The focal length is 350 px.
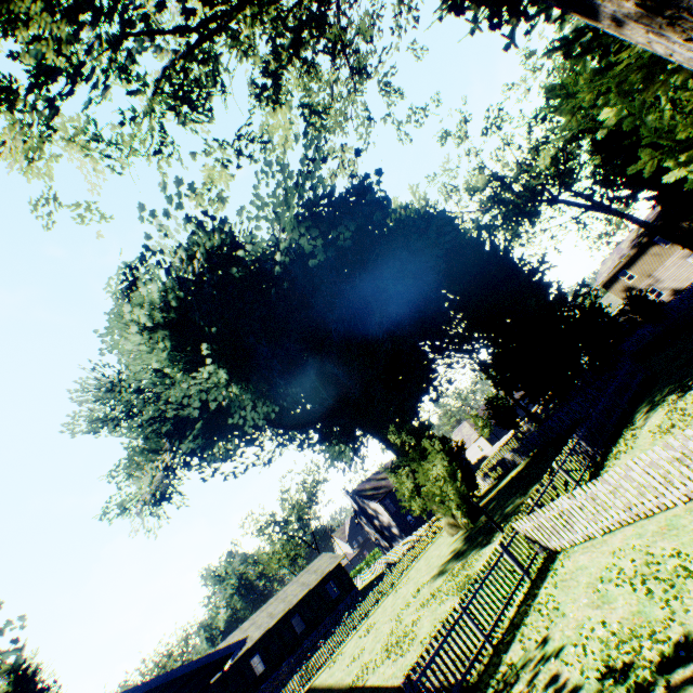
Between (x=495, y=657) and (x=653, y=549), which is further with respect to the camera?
(x=495, y=657)

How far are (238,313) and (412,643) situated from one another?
69.1ft

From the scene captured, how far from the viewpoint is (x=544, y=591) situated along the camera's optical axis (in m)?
9.79

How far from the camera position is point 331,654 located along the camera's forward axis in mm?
25375

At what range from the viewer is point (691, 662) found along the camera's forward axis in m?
5.02

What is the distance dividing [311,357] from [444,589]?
53.5ft

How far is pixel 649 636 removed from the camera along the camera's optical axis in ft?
19.3

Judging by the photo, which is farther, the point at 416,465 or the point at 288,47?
the point at 416,465

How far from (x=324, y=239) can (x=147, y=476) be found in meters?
22.6

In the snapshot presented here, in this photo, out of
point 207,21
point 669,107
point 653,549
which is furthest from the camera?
point 669,107

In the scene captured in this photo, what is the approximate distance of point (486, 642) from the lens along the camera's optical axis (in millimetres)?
9500

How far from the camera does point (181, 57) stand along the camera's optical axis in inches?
198

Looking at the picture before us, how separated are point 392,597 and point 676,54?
31606 millimetres

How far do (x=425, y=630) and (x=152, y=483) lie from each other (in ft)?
75.3

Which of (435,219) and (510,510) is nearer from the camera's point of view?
(510,510)

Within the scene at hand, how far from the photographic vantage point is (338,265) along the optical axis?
22.2m

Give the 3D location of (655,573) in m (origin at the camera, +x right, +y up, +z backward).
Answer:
(6.25, -4.59, -7.00)

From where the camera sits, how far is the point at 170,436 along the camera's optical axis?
29.3 metres

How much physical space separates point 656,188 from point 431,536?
31.5 meters

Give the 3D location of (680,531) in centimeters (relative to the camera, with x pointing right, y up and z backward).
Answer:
(718, -397, -745)

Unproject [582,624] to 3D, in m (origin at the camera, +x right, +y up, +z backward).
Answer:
(5.08, -5.99, -7.48)

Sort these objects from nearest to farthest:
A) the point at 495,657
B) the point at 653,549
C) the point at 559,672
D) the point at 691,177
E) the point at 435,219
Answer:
the point at 559,672
the point at 653,549
the point at 495,657
the point at 691,177
the point at 435,219

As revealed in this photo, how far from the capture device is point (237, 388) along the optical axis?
70.1 ft
